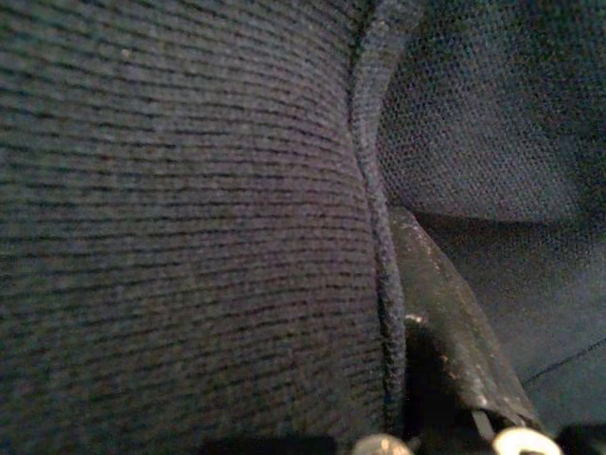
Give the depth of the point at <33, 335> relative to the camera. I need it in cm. 6.3cm.
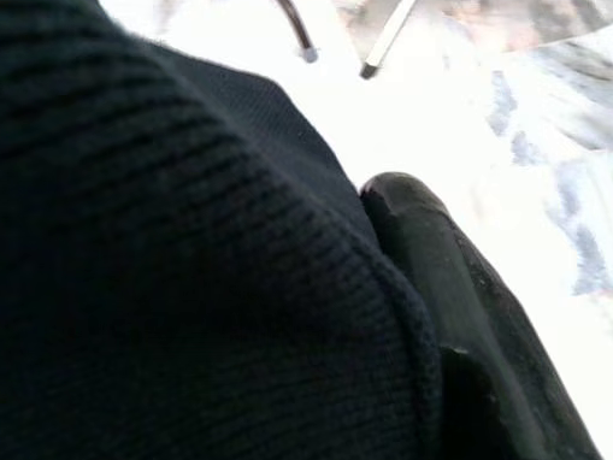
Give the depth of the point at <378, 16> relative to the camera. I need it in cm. 110.9cm.
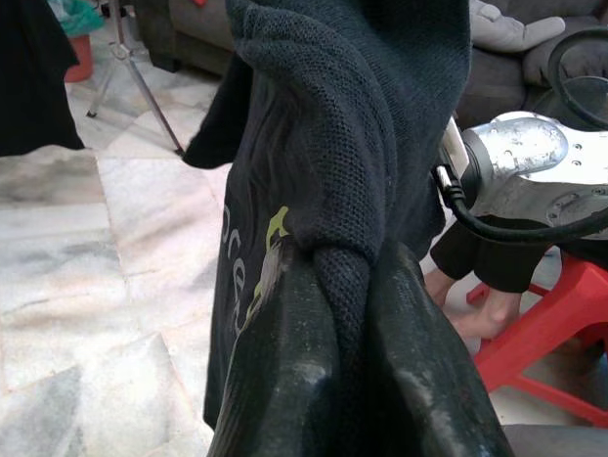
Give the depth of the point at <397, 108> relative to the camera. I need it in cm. 9.6cm.
